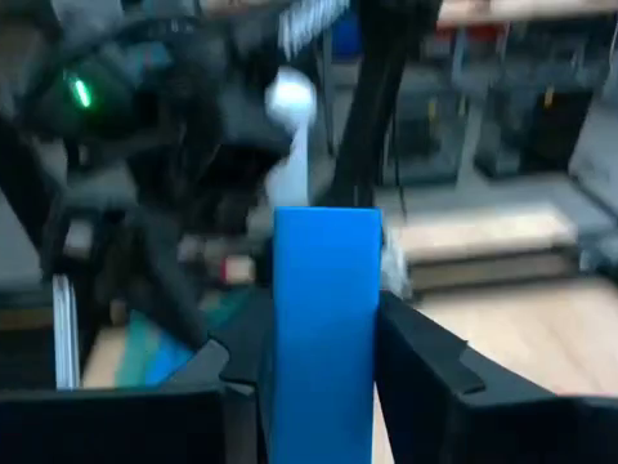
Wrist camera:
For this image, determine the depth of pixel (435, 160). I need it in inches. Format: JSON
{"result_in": 94.0}

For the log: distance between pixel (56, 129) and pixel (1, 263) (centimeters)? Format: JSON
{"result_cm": 235.4}

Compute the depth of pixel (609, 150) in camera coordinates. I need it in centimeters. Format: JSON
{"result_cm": 263.6}

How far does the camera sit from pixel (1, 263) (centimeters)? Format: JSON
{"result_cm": 206.7}

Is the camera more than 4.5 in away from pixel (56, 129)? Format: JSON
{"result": true}

